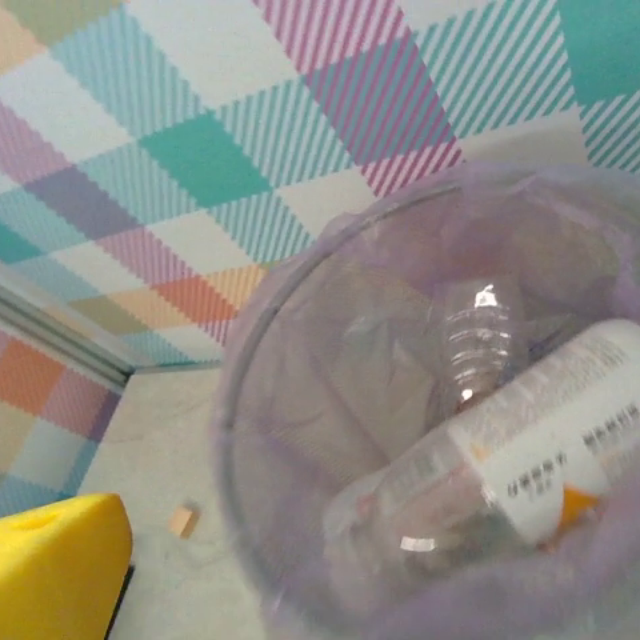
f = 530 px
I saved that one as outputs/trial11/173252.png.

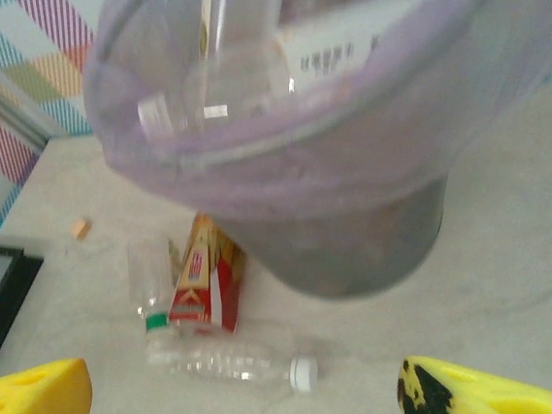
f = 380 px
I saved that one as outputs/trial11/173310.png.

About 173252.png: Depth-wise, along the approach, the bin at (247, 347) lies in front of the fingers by 21.9 centimeters.
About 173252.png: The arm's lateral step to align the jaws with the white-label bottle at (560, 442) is 7.4 centimeters to the right.
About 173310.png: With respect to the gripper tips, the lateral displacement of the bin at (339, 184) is 4.8 centimeters to the right.
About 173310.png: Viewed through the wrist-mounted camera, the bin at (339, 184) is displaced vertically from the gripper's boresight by 1.1 centimeters up.
